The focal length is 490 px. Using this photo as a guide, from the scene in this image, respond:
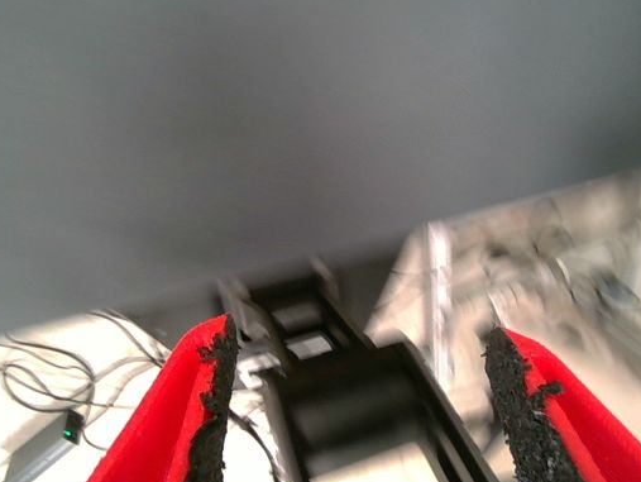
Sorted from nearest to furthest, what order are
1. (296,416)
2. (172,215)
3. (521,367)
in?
(521,367) → (172,215) → (296,416)

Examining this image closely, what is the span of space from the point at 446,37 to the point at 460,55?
0.011m

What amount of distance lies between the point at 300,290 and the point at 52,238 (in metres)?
0.637

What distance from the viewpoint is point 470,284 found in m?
1.485

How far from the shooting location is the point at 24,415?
1.245m

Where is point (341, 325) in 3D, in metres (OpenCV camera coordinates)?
(0.030, 0.119, 0.698)

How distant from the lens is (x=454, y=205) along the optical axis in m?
0.247

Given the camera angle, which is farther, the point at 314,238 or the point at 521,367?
the point at 314,238

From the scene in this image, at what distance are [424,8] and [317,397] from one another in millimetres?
391

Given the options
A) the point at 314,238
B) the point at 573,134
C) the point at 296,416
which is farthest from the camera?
the point at 296,416

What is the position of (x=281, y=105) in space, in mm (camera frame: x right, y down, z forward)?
(-16, -55, 197)

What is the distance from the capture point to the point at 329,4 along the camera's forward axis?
0.185m

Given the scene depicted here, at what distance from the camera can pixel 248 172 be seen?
0.205 m

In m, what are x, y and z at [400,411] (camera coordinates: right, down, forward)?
(0.078, 0.168, 0.491)

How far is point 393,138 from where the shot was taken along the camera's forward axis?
220 mm

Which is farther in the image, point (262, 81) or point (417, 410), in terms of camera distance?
point (417, 410)

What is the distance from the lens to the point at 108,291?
0.685 feet

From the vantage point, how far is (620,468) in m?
0.065

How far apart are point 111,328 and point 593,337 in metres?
1.239

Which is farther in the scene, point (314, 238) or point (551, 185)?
point (551, 185)

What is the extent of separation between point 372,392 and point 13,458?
1.229m

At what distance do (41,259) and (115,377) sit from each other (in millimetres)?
1201

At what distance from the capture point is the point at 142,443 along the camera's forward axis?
2.50 inches
